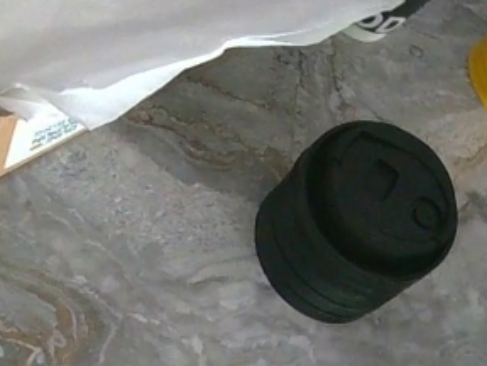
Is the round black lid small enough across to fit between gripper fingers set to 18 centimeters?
Yes.
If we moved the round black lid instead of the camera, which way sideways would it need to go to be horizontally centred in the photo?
Left.
